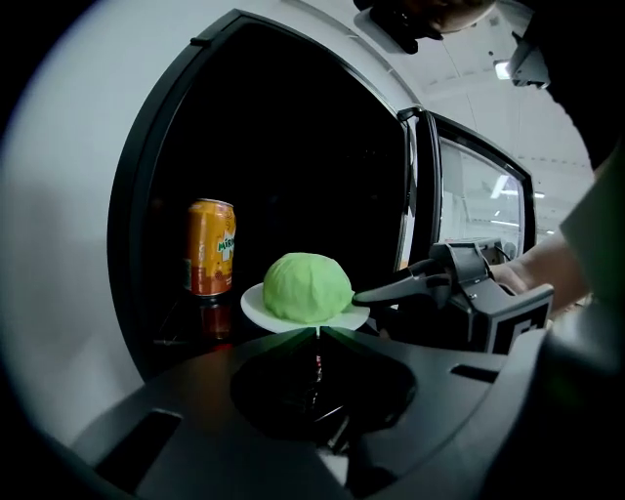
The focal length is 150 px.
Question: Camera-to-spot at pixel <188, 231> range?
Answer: About 6.0 inches

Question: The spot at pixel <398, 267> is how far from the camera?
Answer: About 11.0 inches

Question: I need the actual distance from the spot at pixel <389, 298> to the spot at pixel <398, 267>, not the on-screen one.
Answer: About 6.9 inches

